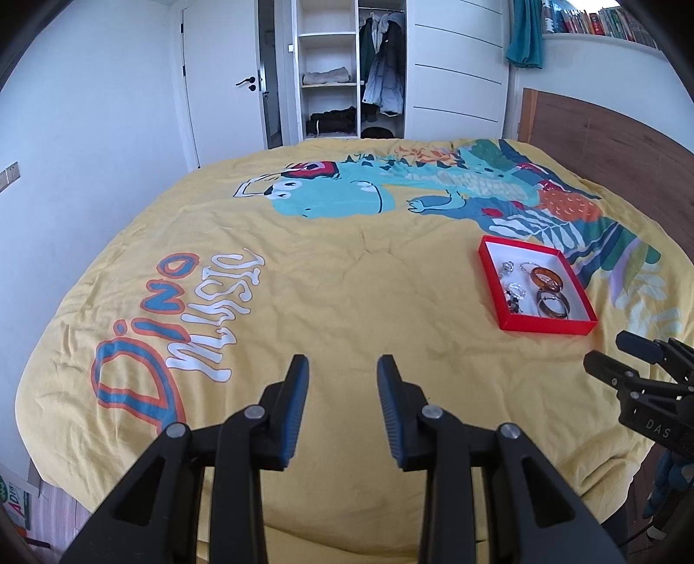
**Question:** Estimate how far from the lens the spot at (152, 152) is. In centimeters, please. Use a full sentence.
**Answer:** The camera is separated from the spot at (152, 152) by 143.5 cm.

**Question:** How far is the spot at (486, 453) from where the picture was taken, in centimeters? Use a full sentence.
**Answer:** The spot at (486, 453) appears at a camera distance of 6.2 cm.

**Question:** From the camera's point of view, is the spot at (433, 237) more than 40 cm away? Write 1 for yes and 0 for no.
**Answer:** 1

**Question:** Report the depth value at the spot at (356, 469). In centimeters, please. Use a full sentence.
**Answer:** Measured from the camera, the spot at (356, 469) is 21.7 cm away.

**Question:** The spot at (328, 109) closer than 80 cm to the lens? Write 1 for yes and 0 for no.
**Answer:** 0

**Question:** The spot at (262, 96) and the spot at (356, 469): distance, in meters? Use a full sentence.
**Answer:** The estimated distance from the spot at (356, 469) to the spot at (262, 96) is 2.038 m.

